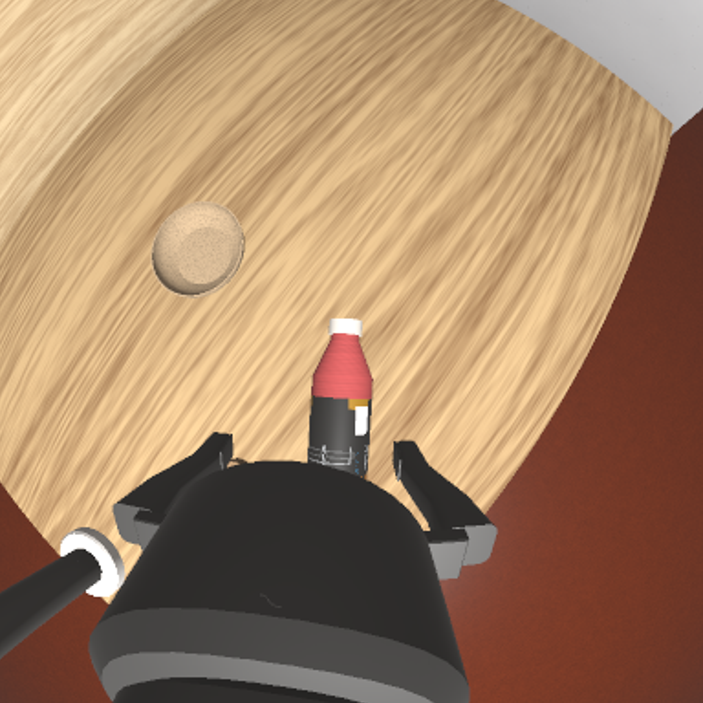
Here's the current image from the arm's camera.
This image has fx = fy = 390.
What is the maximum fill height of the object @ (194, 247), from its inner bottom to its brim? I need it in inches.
Roughly 1 inch.

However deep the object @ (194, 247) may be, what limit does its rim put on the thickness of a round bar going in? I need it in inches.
Roughly 4 inches.

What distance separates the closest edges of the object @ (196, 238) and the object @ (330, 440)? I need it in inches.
Roughly 4 inches.

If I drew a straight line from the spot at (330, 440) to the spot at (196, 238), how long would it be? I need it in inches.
Roughly 10 inches.

